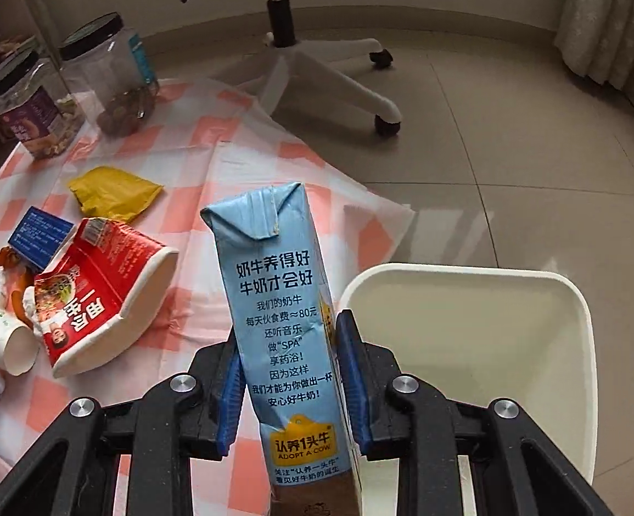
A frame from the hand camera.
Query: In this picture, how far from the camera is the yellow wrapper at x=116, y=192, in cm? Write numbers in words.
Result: thirty-two centimetres
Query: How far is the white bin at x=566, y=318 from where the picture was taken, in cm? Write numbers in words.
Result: twenty-four centimetres
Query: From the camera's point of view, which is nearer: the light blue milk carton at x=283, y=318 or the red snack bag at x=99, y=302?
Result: the light blue milk carton
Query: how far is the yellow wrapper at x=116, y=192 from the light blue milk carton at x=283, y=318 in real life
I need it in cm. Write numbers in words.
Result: thirty-one centimetres
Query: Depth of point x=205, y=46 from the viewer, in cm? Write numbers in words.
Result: one hundred four centimetres
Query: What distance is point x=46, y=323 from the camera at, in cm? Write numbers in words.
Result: twenty-one centimetres
